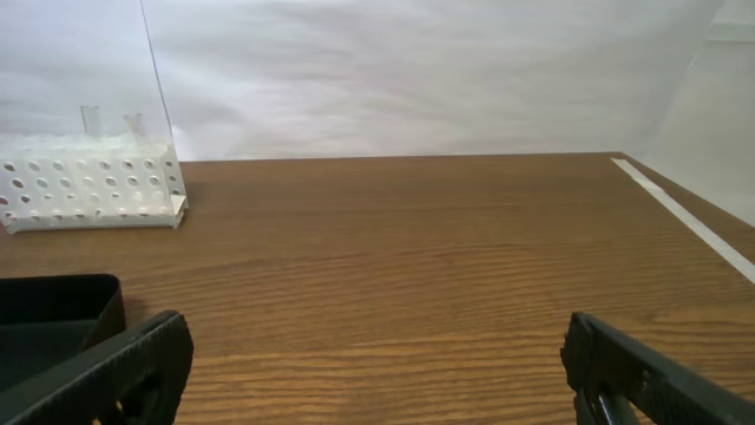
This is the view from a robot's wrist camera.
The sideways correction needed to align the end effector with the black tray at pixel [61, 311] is 10.5 in to the left.
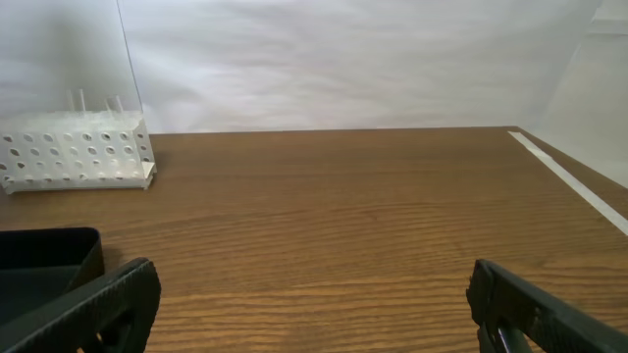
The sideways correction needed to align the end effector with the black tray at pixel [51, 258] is 10.5 in to the left.
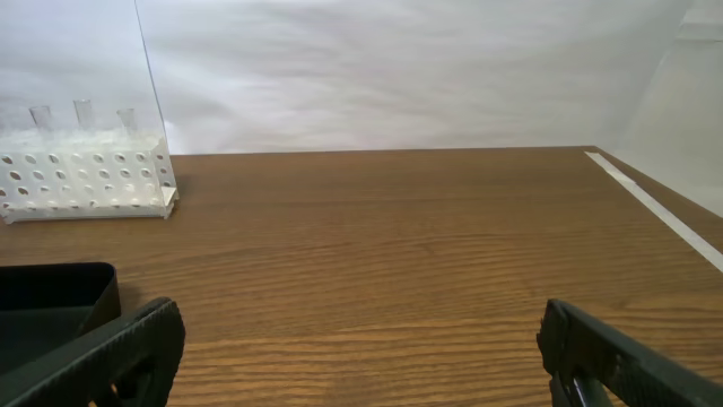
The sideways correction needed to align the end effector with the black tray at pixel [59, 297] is 10.5 in to the left.
